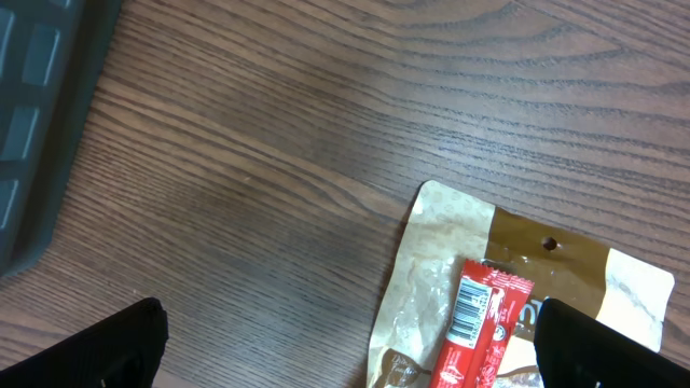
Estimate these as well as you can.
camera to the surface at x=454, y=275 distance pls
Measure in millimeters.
184 mm
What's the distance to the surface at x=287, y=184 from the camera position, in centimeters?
20.4 cm
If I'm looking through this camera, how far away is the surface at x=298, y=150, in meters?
0.201 m
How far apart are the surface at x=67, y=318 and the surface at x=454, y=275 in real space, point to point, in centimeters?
24.1 cm
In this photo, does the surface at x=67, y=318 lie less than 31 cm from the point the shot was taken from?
yes
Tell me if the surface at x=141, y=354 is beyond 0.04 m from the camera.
yes
